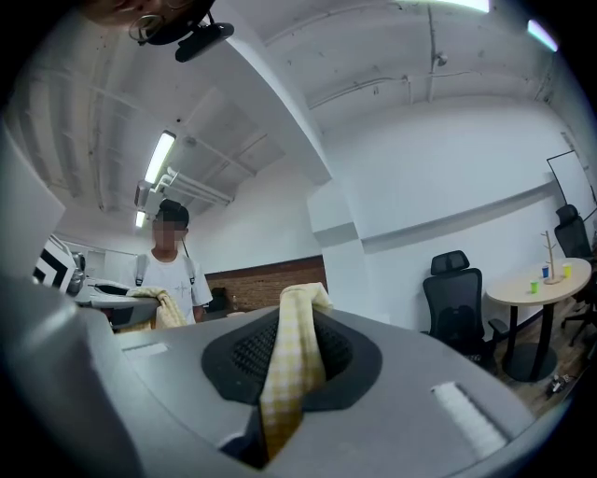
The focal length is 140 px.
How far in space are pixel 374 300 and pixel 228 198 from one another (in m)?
2.902

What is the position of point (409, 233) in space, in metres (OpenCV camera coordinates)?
(1.148, -0.025, 1.213)

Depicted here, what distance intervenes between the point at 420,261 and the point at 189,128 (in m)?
3.296

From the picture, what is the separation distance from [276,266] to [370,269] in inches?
49.13

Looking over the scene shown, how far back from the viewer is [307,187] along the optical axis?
5.036 feet

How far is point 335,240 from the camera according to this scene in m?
1.393

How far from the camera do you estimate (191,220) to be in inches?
146.92

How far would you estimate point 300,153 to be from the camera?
1.068 meters

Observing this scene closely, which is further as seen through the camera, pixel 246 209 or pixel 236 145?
pixel 246 209

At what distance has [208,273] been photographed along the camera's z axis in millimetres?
2704

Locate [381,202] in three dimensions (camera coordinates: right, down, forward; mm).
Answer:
(850, -348, 1288)

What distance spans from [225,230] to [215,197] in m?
0.665

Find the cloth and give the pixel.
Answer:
[287,366]

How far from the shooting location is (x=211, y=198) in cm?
239.8

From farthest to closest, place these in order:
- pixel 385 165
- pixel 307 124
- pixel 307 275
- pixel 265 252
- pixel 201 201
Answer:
pixel 201 201 → pixel 265 252 → pixel 307 275 → pixel 385 165 → pixel 307 124

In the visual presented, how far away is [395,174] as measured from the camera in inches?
48.76

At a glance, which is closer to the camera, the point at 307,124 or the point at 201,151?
the point at 307,124

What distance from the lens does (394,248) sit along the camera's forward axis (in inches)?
50.36
